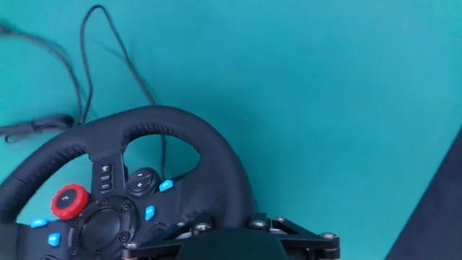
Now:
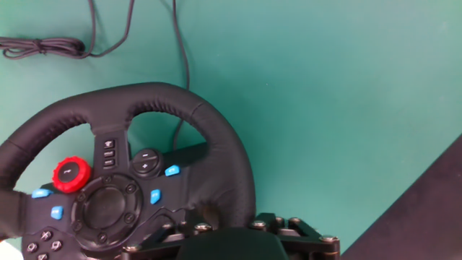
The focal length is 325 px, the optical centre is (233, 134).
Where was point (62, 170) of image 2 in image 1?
[60, 198]
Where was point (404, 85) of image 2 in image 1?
[406, 128]
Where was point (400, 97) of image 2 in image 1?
[403, 140]
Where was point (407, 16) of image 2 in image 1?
[402, 61]
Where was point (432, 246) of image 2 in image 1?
out of view
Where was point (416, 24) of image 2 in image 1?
[411, 68]
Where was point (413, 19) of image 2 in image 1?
[409, 64]
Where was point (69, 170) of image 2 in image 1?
[67, 197]
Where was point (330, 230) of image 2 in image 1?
out of view
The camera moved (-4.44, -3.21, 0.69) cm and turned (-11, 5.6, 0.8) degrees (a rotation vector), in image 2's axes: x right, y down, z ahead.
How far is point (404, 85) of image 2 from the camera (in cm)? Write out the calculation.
In image 1: (406, 128)
Lens distortion: small
With the camera's turn undone = (406, 128) rotated by (11, -5.6, -0.8) degrees = (370, 64)
Shift in x = 370 - 404 = -34 px
Pixels from centre = 370 - 233 = 137 px
Depth = (focal length * move right - pixels from centre * move ahead) / shift = (325 * (-4.44) - 137 * 0.69) / (-34) = (-1443 - 94.53) / (-34) = -1537.53 / (-34) = 45.2 cm
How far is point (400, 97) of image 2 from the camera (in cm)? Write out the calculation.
In image 1: (403, 140)
Lens distortion: small
With the camera's turn undone = (403, 140) rotated by (11, -5.6, -0.8) degrees = (366, 76)
Shift in x = 366 - 400 = -34 px
Pixels from centre = 366 - 233 = 133 px
Depth = (focal length * move right - pixels from centre * move ahead) / shift = (325 * (-4.44) - 133 * 0.69) / (-34) = (-1443 - 91.77) / (-34) = -1534.77 / (-34) = 45.1 cm
